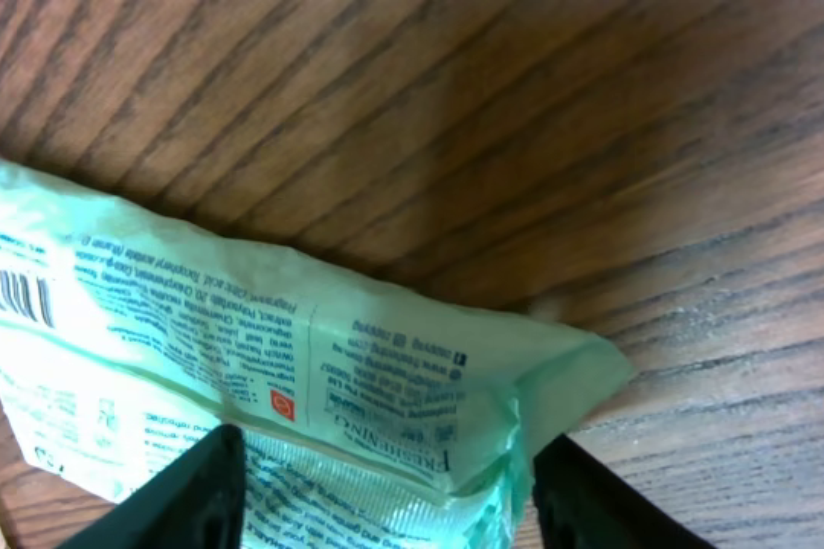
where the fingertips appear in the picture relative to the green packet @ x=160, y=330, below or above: Below.
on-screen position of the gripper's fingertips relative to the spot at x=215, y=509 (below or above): Above.
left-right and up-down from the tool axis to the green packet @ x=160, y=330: Left 4.6cm, up 2.2cm.
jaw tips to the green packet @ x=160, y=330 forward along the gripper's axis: 0.9cm.
